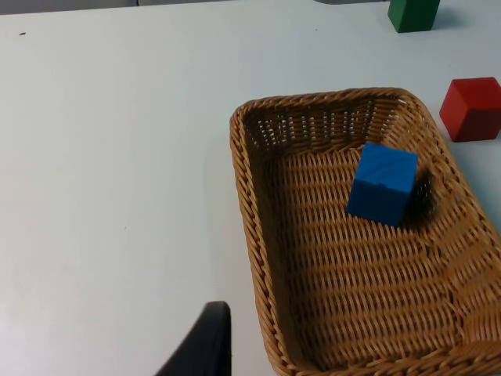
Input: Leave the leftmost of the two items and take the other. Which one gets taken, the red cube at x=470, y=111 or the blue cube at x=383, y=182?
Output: The red cube
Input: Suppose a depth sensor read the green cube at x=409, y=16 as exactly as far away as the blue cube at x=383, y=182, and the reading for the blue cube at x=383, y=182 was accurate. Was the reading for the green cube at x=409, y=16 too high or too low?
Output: Too low
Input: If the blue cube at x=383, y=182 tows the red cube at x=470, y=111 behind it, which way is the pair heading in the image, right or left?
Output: Left
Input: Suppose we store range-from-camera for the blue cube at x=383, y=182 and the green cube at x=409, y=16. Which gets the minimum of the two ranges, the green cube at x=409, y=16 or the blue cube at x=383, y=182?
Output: The blue cube
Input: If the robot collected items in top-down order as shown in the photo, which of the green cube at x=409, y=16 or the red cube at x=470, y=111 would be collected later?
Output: The red cube
